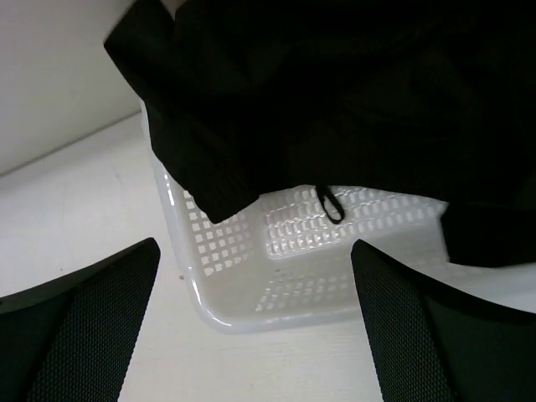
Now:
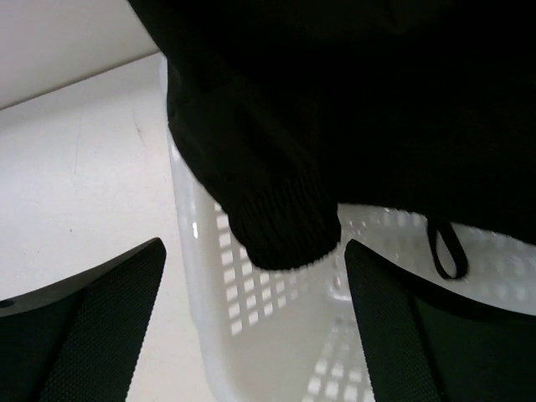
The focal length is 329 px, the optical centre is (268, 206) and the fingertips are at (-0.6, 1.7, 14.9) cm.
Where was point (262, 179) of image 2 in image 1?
[211, 164]
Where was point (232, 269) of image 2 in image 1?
[200, 234]
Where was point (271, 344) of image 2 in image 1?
[233, 284]
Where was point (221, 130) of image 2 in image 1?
[187, 141]
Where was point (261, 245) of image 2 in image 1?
[214, 203]
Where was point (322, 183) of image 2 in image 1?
[240, 163]
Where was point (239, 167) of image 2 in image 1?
[198, 159]
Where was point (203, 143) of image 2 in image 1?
[178, 150]
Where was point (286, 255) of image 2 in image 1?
[228, 206]
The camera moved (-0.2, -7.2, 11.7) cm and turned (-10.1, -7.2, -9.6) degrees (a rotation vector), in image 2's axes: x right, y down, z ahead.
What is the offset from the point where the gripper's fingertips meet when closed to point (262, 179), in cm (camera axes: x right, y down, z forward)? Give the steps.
Same point in image 1: (211, 164)
Lens distortion: small
Without the rotation = (211, 164) rotated by (10.1, 7.2, 9.6) degrees = (264, 98)
Parallax in y = 98 - 179 = -81 px
Pixels from centre = 98 - 206 = -108 px
Depth = (focal length * move down - pixels from centre * move ahead) / parallax = (329 * (-7.2) - (-108) * 11.7) / (-81) = (-2368.8 - (-1263.6)) / (-81) = -1105.2 / (-81) = 13.6 cm
Right of the camera = (x - centre x) * depth / focal length = (262 - 268) * 13.6 / 329 = -0.2 cm
Down from the camera = (y - centre y) * depth / focal length = (179 - 206) * 13.6 / 329 = -1.1 cm
From the fingertips = (right, down, depth) - fingertips = (-0.2, -1.1, 13.6) - (-0.6, 1.7, 14.9) = (0.4, -2.8, -1.3) cm
Would closing now pinch that exact spot? no
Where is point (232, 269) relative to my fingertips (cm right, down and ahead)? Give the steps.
Same point in image 1: (200, 234)
Lens distortion: small
Without the rotation = (200, 234) rotated by (10.1, 7.2, 9.6) degrees = (243, 168)
Parallax in y = 168 - 269 = -101 px
Pixels from centre = 168 - 206 = -38 px
Depth = (focal length * move down - pixels from centre * move ahead) / parallax = (329 * (-7.2) - (-38) * 11.7) / (-101) = (-2368.8 - (-444.6)) / (-101) = -1924.2 / (-101) = 19.1 cm
Right of the camera = (x - centre x) * depth / focal length = (232 - 268) * 19.1 / 329 = -2.1 cm
Down from the camera = (y - centre y) * depth / focal length = (269 - 206) * 19.1 / 329 = 3.7 cm
From the fingertips = (right, down, depth) - fingertips = (-2.1, 3.7, 19.1) - (-0.6, 1.7, 14.9) = (-1.5, 2.0, 4.2) cm
Would closing now pinch that exact spot? no
